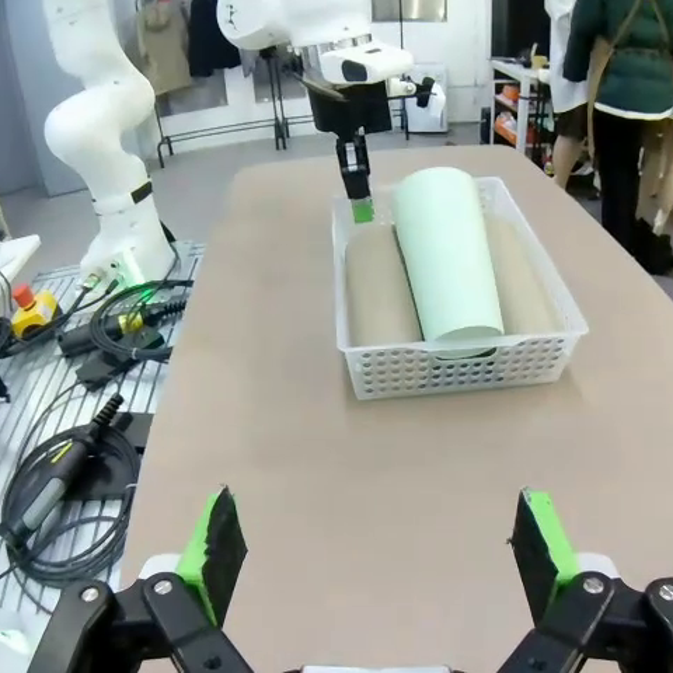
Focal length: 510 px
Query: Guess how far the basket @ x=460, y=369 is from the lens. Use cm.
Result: 43
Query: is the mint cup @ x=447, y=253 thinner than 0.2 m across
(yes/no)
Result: Yes
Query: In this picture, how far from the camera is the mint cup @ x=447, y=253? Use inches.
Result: 17
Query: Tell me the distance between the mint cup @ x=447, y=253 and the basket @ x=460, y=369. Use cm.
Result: 10
